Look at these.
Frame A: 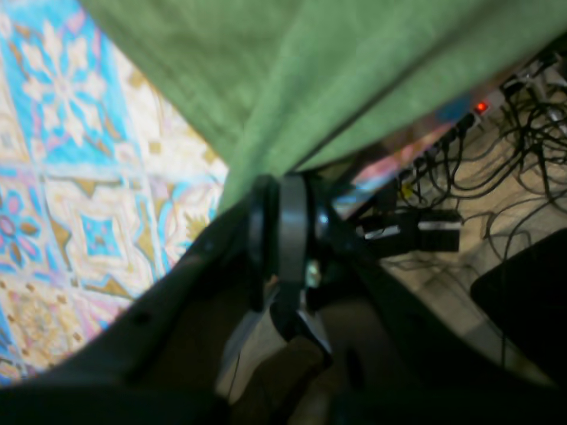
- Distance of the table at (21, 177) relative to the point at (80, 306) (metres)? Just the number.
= 0.098
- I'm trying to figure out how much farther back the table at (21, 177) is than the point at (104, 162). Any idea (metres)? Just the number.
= 0.029
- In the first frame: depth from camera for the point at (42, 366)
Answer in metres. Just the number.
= 0.280
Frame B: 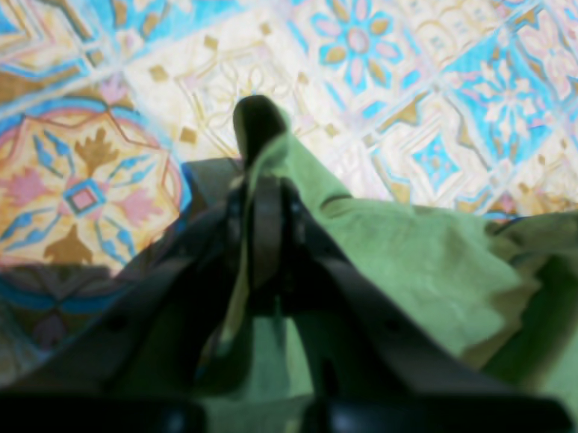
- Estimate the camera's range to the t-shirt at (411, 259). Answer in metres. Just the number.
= 0.177
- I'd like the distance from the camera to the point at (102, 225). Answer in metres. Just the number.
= 0.129
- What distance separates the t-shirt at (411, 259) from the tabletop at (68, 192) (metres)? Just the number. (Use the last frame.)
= 0.165
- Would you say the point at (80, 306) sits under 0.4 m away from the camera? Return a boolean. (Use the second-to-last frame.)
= True
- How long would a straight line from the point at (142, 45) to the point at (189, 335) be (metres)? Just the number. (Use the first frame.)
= 0.144
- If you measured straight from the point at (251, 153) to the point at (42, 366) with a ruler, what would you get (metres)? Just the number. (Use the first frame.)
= 0.296
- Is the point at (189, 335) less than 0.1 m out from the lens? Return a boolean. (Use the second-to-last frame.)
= True
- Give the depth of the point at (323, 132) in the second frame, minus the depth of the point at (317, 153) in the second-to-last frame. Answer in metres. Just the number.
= 0.065
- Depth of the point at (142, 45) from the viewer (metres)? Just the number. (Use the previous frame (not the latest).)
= 0.153
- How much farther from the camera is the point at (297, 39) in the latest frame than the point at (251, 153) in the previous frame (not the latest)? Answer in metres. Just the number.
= 0.057
